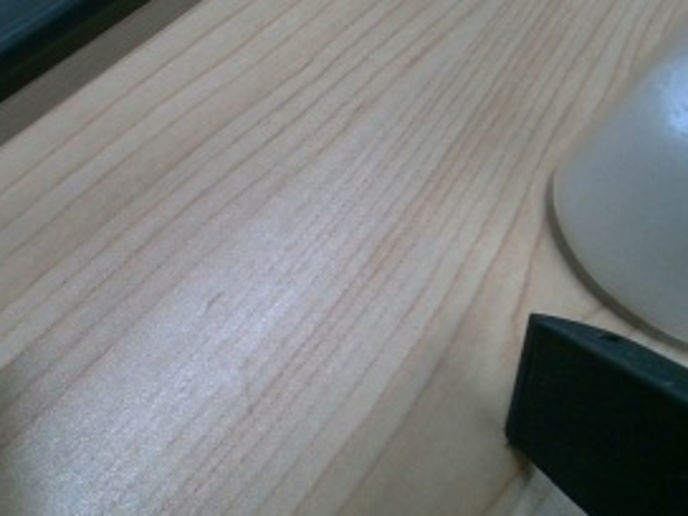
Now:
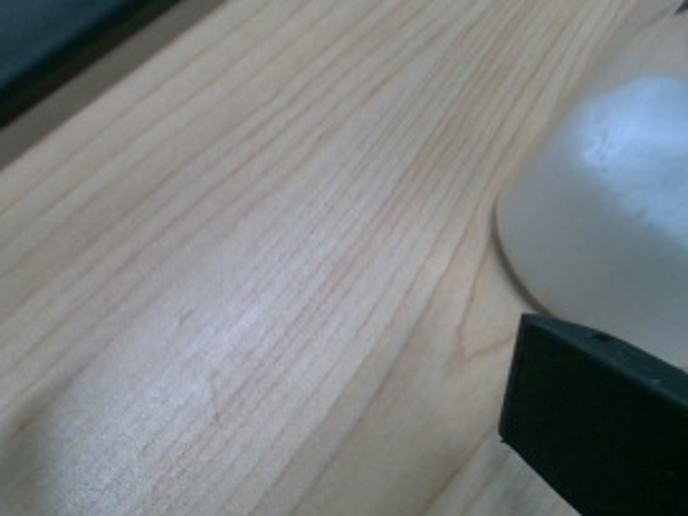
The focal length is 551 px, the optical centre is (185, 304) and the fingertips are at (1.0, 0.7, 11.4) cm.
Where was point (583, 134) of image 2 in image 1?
[672, 98]
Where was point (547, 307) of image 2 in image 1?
[612, 294]
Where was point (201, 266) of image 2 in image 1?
[230, 245]
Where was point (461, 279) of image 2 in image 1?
[515, 263]
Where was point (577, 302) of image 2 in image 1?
[647, 290]
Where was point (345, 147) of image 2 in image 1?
[384, 120]
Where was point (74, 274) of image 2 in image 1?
[91, 251]
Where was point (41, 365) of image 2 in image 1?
[55, 350]
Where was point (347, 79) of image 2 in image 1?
[385, 48]
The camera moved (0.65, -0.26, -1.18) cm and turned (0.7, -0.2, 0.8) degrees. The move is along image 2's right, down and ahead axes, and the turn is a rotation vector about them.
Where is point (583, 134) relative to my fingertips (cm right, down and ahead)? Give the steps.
In image 1: (672, 98)
Lens distortion: small
Corrected for the turn = (672, 98) rotated by (-0.7, 0.2, -0.8) degrees = (670, 98)
Parallax in x = 670 - 583 = 87 px
Pixels from centre = 670 - 185 = 485 px
Depth = (focal length * move right - pixels from centre * move ahead) / parallax = (551 * 0.65 - 485 * (-1.18)) / 87 = (358.15 - (-572.3)) / 87 = 930.45 / 87 = 10.7 cm
Right of the camera = (x - centre x) * depth / focal length = (583 - 185) * 10.7 / 551 = 7.7 cm
Down from the camera = (y - centre y) * depth / focal length = (134 - 304) * 10.7 / 551 = -3.3 cm
Offset = (right, down, depth) - fingertips = (7.7, -3.3, 10.7) - (1.0, 0.7, 11.4) = (6.7, -4.0, -0.7) cm
Between the fingers? no
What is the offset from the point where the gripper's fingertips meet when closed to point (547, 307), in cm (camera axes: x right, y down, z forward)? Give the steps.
In image 1: (612, 294)
Lens distortion: small
Corrected for the turn = (612, 294) rotated by (-0.7, 0.2, -0.8) degrees = (615, 295)
Parallax in x = 615 - 547 = 68 px
Pixels from centre = 615 - 185 = 430 px
Depth = (focal length * move right - pixels from centre * move ahead) / parallax = (551 * 0.65 - 430 * (-1.18)) / 68 = (358.15 - (-507.4)) / 68 = 865.55 / 68 = 12.7 cm
Right of the camera = (x - centre x) * depth / focal length = (547 - 185) * 12.7 / 551 = 8.3 cm
Down from the camera = (y - centre y) * depth / focal length = (307 - 304) * 12.7 / 551 = 0.1 cm
Offset = (right, down, depth) - fingertips = (8.3, 0.1, 12.7) - (1.0, 0.7, 11.4) = (7.3, -0.6, 1.3) cm
Between the fingers? no
